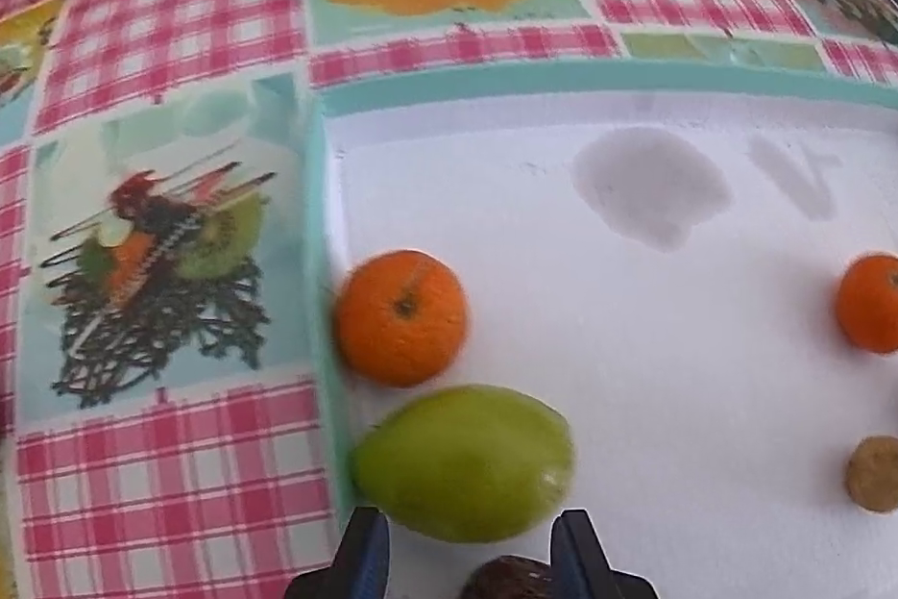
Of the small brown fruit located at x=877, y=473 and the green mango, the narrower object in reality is the small brown fruit.
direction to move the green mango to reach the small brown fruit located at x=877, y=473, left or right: right
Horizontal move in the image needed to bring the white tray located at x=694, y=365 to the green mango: left.
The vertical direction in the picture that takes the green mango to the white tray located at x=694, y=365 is up.
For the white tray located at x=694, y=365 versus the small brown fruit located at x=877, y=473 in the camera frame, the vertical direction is up.
